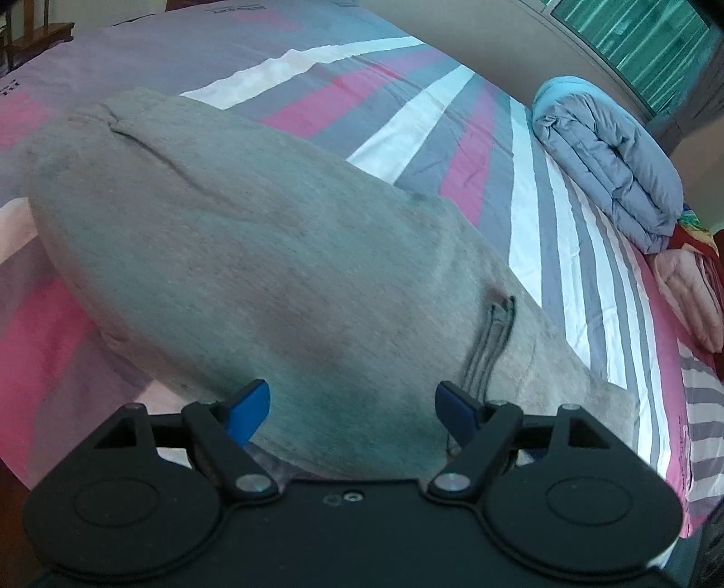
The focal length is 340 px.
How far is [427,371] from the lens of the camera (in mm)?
209

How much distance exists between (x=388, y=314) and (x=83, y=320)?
19.6cm

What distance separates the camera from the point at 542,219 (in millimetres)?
439

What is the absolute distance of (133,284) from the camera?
16.0 cm

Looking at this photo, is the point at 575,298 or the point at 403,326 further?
the point at 575,298

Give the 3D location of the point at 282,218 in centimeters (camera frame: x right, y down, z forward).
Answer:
(-4.5, -6.6, 22.6)

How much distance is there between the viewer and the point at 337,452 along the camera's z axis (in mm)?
170

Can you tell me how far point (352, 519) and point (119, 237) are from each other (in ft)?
0.658

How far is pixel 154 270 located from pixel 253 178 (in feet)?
0.362

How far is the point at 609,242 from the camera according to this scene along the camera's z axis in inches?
22.35

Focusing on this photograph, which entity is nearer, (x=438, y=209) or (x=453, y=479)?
(x=453, y=479)

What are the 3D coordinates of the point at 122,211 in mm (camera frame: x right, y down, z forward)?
(-147, -66, 175)

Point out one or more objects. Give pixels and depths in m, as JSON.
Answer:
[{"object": "bedsheet", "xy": [407, 132], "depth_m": 0.394}, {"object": "pants", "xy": [280, 271], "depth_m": 0.202}, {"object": "pale blue quilt", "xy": [605, 158], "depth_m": 0.616}]

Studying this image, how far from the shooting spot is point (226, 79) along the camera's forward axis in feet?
1.024

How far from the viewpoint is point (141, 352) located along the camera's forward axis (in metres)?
0.154

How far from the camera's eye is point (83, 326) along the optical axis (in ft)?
0.495

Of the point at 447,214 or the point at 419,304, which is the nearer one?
the point at 419,304

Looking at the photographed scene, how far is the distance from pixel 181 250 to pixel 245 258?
4.0cm
